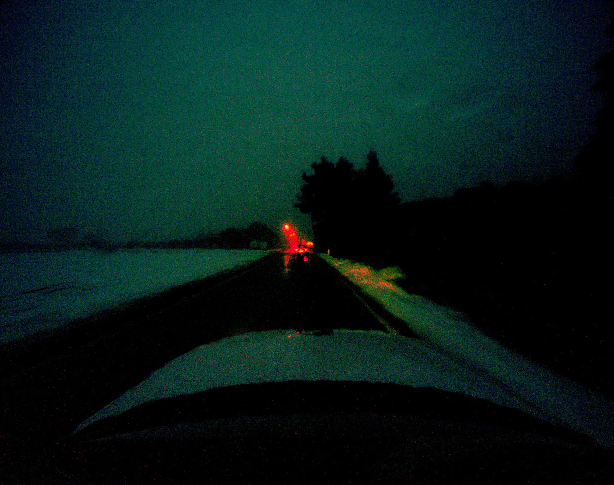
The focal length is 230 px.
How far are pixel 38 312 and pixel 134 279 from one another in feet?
13.8

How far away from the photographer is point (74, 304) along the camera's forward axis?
6.51 meters

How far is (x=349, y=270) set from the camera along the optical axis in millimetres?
12046

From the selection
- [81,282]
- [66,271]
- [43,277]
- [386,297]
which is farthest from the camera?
[66,271]

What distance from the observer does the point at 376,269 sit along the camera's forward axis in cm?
1087

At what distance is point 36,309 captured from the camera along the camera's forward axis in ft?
20.1

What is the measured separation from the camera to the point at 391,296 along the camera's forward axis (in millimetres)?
6656

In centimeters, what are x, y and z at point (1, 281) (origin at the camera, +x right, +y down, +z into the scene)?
(-1216, 157, 903)

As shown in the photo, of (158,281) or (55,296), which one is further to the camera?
(158,281)

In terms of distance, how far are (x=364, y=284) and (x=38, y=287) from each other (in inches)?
443

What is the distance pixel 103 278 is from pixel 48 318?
607cm

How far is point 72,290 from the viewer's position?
7851 millimetres

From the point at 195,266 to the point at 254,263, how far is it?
3980 mm

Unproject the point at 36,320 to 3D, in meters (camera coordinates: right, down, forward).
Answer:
(-5.50, 1.56, 4.60)

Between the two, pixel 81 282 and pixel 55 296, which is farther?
pixel 81 282

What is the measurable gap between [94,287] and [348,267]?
11.6m

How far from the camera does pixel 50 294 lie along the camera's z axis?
725 cm

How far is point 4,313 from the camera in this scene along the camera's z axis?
5741 mm

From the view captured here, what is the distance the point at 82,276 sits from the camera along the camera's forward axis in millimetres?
10459

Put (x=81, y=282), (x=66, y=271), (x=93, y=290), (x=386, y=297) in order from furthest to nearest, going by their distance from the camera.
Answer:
(x=66, y=271), (x=81, y=282), (x=93, y=290), (x=386, y=297)

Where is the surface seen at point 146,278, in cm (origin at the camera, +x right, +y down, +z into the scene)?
(-746, 168, 1044)

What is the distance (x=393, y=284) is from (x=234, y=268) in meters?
9.15

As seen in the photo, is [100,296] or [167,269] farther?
[167,269]
